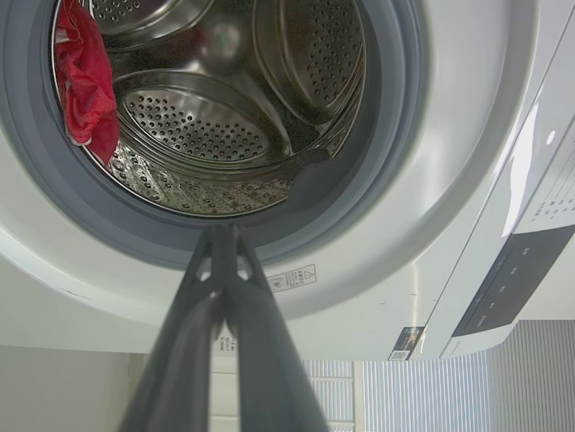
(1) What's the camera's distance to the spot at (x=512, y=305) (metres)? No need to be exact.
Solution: The estimated depth of the spot at (x=512, y=305) from the camera is 0.44 m.
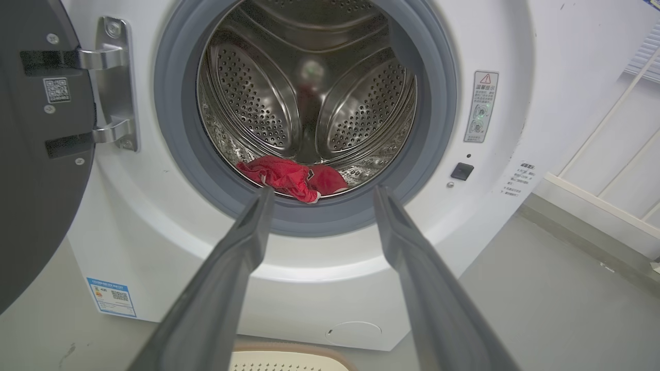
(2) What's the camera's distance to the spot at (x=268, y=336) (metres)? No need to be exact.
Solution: The estimated depth of the spot at (x=268, y=336) from the camera is 0.51 m.
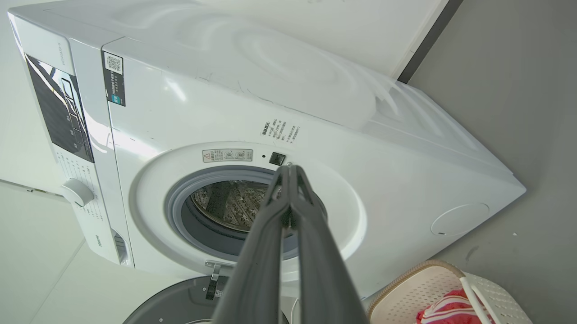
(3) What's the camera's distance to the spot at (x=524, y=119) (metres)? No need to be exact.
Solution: The estimated depth of the spot at (x=524, y=119) from the camera is 0.45 m.
